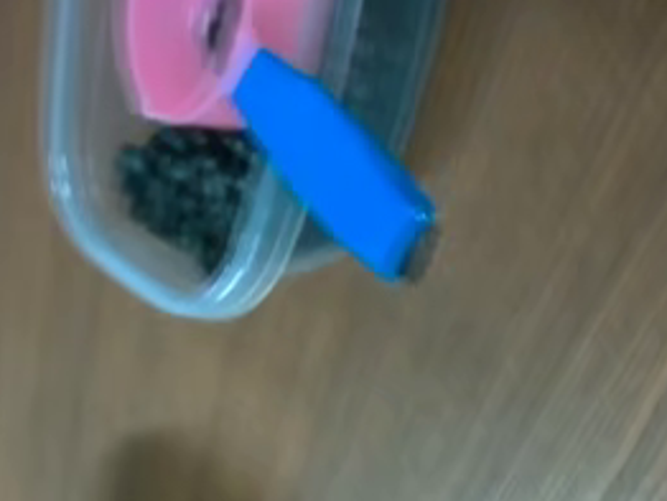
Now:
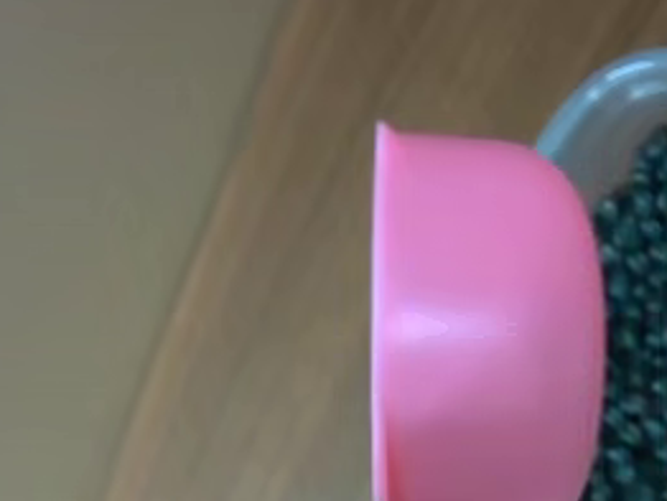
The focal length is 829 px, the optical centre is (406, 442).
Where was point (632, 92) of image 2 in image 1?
out of view
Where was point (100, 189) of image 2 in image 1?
out of view
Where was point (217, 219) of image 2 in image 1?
out of view
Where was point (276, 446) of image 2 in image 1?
[20, 307]
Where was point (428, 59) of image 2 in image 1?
out of view
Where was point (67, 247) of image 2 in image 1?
out of view
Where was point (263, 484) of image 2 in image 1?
[20, 350]
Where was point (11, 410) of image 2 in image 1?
out of view
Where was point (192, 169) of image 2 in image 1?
out of view
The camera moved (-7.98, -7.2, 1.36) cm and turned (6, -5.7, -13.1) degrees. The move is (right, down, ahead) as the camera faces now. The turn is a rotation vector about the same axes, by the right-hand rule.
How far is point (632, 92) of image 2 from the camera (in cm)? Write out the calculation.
In image 1: out of view, so can't triangulate
Depth ≈ 24.8 cm
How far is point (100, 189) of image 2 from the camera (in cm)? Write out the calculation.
In image 1: out of view, so can't triangulate
Depth ≈ 49.6 cm
